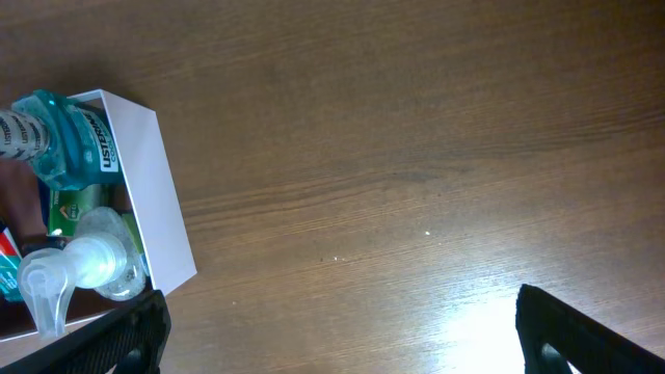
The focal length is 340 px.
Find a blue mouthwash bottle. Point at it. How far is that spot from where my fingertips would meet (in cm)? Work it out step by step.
Where the fingertips would meet: pixel (328, 309), depth: about 9.5 cm
Blue mouthwash bottle: pixel (56, 134), depth: about 24.5 cm
Ahead = object depth - fingertip depth = 24.5 - 9.5 = 15.0 cm
Right of the fingertips: about -20.0 cm
Down from the fingertips: about -7.3 cm
Total distance = sqrt(ahead^2 + right^2 + down^2) = sqrt(15.0^2 + (-20.0)^2 + (-7.3)^2) = 26.0 cm
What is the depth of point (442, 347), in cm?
38.9
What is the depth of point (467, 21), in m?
0.384
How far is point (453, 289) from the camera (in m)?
0.388
